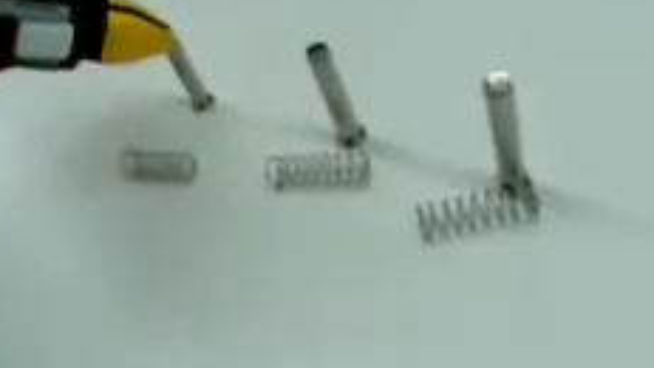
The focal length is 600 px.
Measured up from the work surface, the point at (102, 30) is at 8.7 cm.
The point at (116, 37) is 7.8 cm above the work surface.
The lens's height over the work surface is 19.5 cm.
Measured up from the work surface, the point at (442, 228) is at 0.0 cm.
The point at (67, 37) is 9.6 cm above the work surface.
